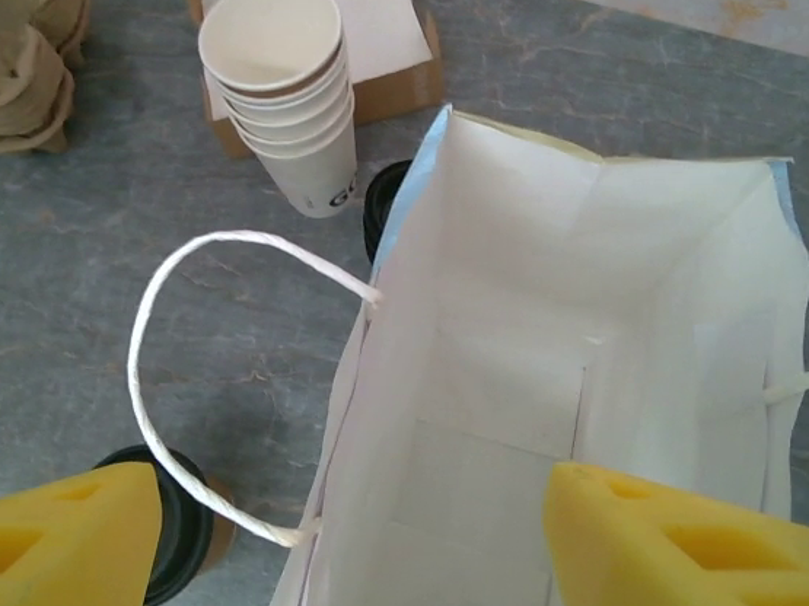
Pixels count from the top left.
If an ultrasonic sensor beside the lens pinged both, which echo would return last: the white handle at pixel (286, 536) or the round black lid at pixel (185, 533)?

the round black lid

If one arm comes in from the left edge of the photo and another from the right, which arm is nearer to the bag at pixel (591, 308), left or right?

right

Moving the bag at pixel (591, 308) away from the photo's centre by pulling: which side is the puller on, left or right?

right

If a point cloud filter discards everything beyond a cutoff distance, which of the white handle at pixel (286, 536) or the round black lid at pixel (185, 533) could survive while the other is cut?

the white handle

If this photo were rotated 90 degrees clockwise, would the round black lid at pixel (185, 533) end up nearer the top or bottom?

top

